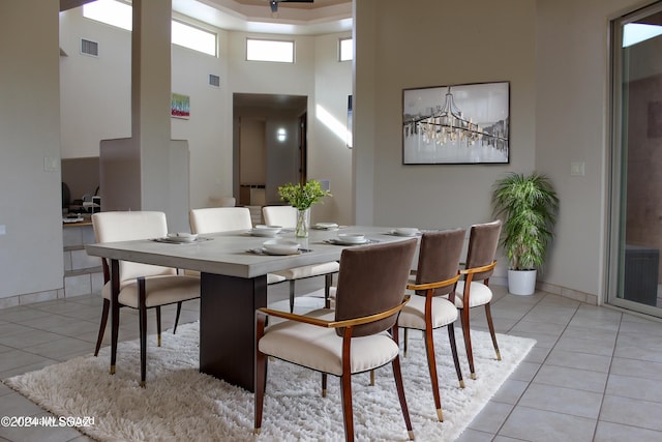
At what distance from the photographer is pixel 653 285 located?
4.32 metres

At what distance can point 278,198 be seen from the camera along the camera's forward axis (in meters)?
14.3

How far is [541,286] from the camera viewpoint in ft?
18.1

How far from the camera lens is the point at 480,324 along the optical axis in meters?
4.04

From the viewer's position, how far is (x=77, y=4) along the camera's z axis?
18.0ft

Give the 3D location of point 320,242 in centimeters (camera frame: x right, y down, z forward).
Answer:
(-6, 12, 291)

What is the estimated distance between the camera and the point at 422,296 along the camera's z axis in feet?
8.80

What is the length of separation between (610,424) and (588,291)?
2.85 metres

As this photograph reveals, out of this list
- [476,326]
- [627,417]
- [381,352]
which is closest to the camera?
[381,352]

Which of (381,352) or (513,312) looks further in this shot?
(513,312)

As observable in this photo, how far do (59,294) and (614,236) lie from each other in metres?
5.18

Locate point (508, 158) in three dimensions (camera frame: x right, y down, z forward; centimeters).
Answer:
(195, -68, 564)

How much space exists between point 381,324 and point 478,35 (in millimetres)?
4681

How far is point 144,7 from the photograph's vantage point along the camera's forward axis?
504 cm

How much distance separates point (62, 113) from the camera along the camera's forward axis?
7.52 meters

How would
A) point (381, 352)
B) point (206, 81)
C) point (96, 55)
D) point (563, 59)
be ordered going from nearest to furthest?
1. point (381, 352)
2. point (563, 59)
3. point (96, 55)
4. point (206, 81)

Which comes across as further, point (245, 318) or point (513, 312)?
point (513, 312)

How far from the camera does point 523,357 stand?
3248 millimetres

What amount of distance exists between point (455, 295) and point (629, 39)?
3196 millimetres

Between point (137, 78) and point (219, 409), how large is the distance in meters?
3.82

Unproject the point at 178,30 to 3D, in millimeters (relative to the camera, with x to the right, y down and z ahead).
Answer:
(-2767, -3451, 9305)

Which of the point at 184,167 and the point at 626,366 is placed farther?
the point at 184,167

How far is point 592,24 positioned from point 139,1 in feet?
14.2
